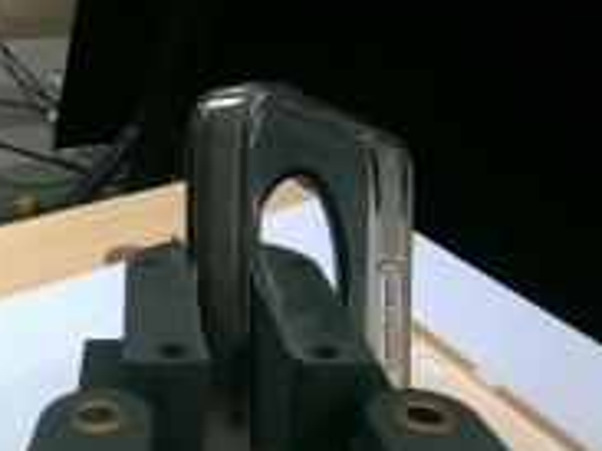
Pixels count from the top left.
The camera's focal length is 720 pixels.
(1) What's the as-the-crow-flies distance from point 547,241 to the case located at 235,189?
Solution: approx. 1089mm
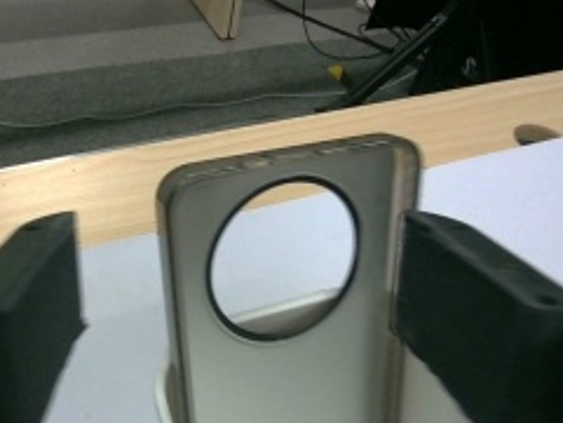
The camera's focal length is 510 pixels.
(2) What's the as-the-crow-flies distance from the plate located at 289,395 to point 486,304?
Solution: approx. 106mm
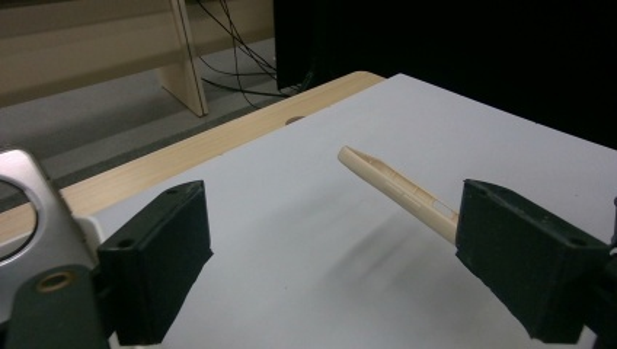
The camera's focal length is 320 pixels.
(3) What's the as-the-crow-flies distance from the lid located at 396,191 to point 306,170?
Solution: approx. 206mm
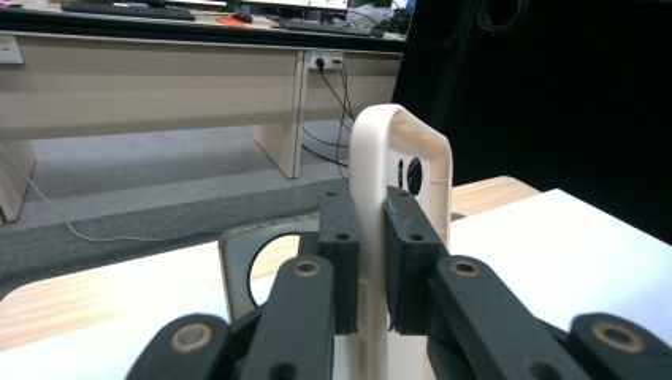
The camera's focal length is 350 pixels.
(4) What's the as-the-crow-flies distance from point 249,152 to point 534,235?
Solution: approx. 1806mm
